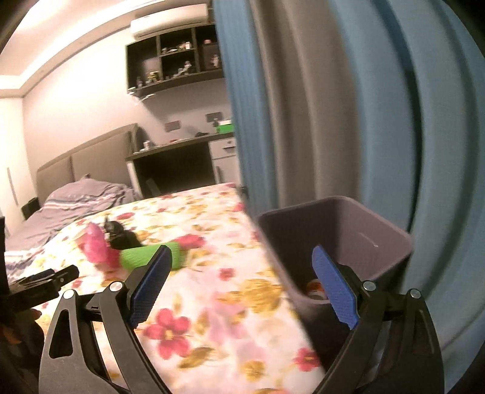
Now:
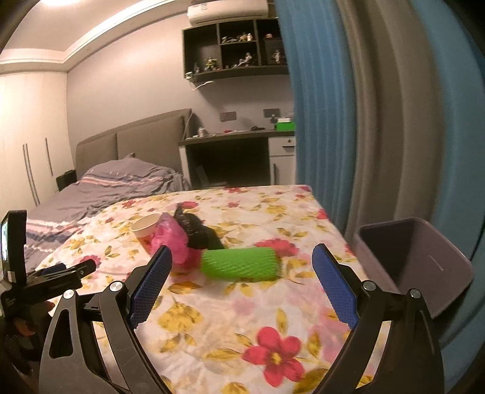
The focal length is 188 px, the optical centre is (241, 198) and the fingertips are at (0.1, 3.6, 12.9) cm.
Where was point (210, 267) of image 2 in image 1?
[126, 263]
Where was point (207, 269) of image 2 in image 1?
[125, 265]
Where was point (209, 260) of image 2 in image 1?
[127, 258]
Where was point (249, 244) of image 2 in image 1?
[165, 242]
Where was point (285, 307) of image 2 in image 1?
[182, 291]
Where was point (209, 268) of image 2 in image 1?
[126, 264]
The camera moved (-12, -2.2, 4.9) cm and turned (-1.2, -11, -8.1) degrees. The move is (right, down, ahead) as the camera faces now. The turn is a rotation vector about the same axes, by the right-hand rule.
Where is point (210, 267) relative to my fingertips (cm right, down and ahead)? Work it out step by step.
In image 1: (126, 263)
Lens distortion: too large to triangulate
Estimated depth ≈ 27.8 cm
Right of the camera ≈ -4.9 cm
Down from the camera ≈ 10.9 cm
Offset = (right, down, depth) − fingertips = (-4.9, 10.9, 27.8) − (0.1, 3.6, 12.9) = (-5.0, 7.3, 14.9) cm
Between the fingers? no
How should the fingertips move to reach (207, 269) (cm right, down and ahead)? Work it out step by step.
In image 1: (125, 265)
Lens distortion: too large to triangulate
Estimated depth ≈ 27.9 cm
Right of the camera ≈ -5.3 cm
Down from the camera ≈ 11.2 cm
Offset = (right, down, depth) − fingertips = (-5.3, 11.2, 27.9) − (0.1, 3.6, 12.9) = (-5.4, 7.6, 15.0) cm
Between the fingers? no
